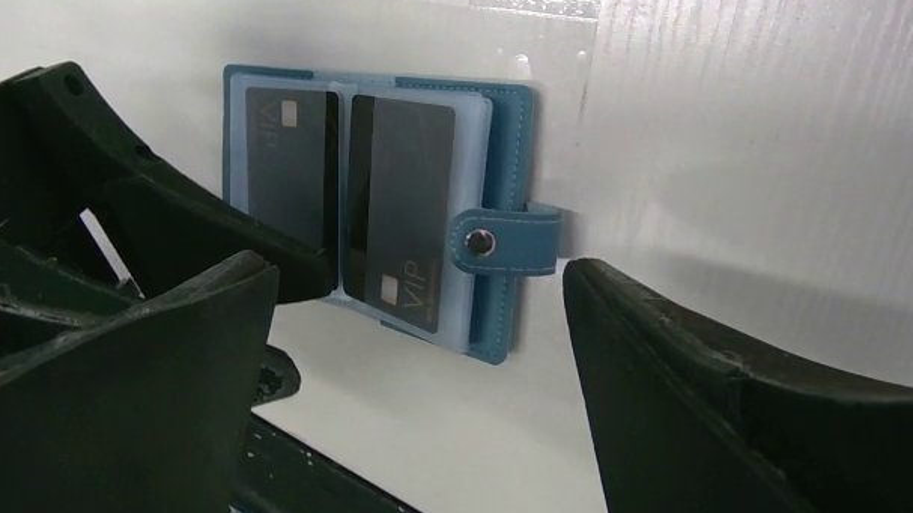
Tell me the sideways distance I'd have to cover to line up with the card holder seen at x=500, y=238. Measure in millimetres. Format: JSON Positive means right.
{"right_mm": 26}

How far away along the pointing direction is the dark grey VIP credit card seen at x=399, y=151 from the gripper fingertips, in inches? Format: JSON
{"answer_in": 3}

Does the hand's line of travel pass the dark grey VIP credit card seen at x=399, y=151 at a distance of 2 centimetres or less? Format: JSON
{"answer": false}

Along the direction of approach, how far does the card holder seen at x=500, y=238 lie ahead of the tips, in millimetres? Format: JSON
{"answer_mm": 33}

